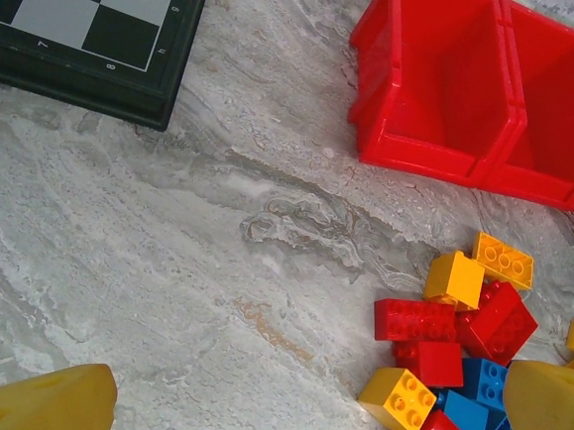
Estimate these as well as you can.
the tray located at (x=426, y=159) left-right relation to gripper: Right
the legos along-axis offset from the fingertips: 16cm
the legos L-R distance from jaws: Right by 11cm
forward distance from the fingertips along the gripper's axis to the tray: 26cm
